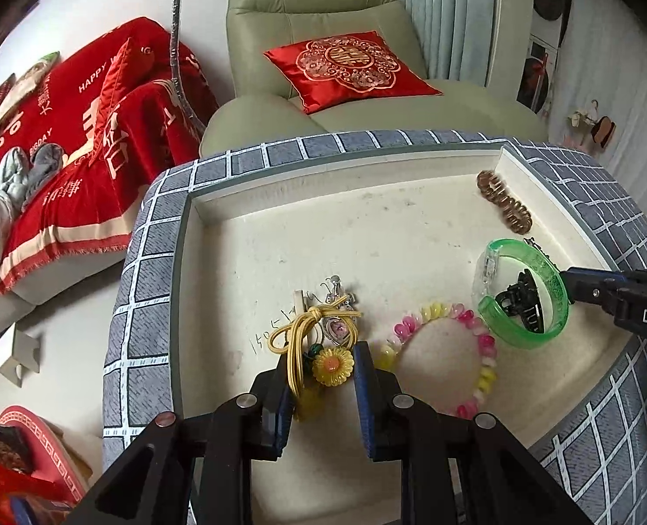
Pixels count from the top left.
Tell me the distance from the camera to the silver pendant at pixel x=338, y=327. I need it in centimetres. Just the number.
12.7
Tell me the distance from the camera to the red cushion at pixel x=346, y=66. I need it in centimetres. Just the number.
62.1
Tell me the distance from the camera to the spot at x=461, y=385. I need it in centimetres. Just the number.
11.4
